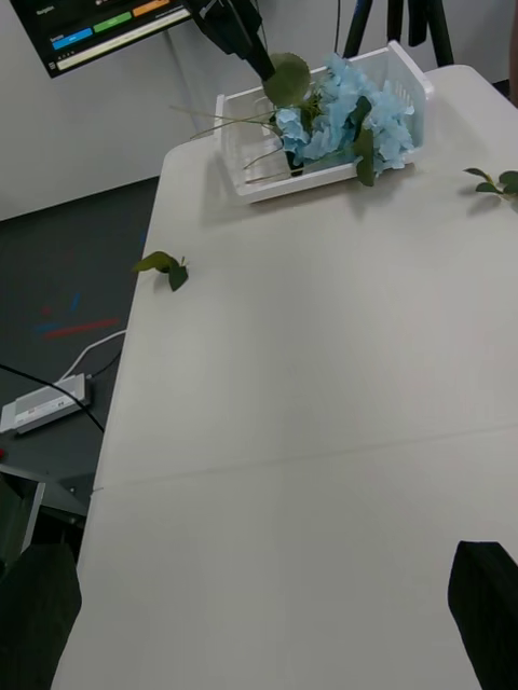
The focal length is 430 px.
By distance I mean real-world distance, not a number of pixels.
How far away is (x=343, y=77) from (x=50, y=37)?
1.40m

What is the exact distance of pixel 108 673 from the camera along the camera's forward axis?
0.38 m

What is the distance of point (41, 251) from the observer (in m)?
2.48

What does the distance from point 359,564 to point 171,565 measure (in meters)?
0.19

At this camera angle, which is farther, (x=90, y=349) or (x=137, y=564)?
(x=90, y=349)

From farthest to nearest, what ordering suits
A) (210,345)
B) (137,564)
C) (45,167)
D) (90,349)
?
(45,167)
(90,349)
(210,345)
(137,564)

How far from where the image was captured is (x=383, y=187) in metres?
0.73

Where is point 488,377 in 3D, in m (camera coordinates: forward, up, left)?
(0.462, -0.034, -0.258)

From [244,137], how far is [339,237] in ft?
1.34

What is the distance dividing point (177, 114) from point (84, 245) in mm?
907

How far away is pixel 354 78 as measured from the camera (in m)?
0.75

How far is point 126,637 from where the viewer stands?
0.40m

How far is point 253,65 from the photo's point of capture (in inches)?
23.11

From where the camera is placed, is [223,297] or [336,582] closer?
[336,582]

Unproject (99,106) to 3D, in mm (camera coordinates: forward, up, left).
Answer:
(2318, 1329, 848)

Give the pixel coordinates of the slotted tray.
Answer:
[245, 182]

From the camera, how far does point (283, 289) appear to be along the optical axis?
0.64m

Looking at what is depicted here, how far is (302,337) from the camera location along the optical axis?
0.57m
